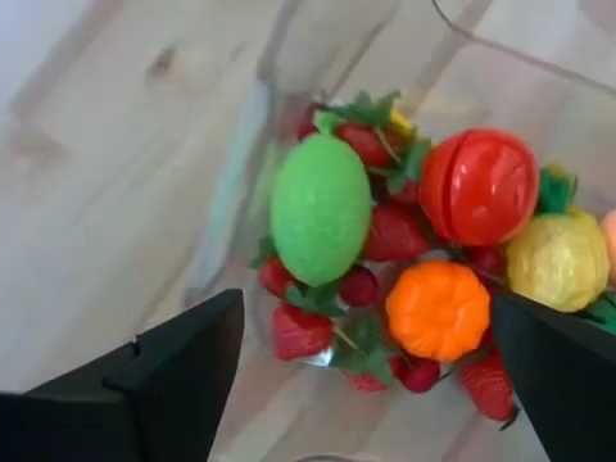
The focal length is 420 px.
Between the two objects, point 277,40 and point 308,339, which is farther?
point 277,40

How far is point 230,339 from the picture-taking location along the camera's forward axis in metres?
0.094

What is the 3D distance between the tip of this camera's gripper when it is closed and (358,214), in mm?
83

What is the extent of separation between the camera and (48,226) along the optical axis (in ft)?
0.739

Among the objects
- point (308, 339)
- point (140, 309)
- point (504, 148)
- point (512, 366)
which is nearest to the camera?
point (512, 366)

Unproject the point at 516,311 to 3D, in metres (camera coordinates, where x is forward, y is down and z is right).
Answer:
(0.091, 0.018, 0.047)

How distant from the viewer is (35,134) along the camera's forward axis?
22.5 centimetres

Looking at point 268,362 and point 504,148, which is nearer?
point 504,148

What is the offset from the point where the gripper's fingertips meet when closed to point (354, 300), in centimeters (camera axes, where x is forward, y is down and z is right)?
(10.1, 1.5, 0.7)

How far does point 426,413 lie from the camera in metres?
0.236

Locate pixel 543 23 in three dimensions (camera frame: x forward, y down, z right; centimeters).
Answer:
(24.3, -12.6, 14.3)

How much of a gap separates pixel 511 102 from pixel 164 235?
0.703 feet

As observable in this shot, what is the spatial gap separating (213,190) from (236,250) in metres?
0.035

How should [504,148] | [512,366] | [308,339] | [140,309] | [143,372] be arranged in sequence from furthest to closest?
[140,309]
[308,339]
[504,148]
[512,366]
[143,372]

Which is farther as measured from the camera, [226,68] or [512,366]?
[226,68]

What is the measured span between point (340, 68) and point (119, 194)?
0.139m

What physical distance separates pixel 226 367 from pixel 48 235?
0.588 ft

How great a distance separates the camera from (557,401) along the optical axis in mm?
78

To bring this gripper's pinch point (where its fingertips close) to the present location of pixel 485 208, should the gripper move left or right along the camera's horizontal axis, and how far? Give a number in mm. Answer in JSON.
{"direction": "right", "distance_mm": 60}

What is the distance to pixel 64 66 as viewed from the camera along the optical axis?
226mm

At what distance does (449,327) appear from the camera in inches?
7.71

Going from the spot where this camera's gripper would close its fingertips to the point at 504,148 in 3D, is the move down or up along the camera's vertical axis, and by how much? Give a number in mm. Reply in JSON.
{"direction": "up", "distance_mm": 57}

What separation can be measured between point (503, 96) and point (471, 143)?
3.42 inches

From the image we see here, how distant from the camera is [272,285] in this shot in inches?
8.24

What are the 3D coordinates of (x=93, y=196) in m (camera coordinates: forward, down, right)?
(0.227, -0.018, -0.114)

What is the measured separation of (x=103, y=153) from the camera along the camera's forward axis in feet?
0.745

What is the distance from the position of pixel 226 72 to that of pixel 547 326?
0.678ft
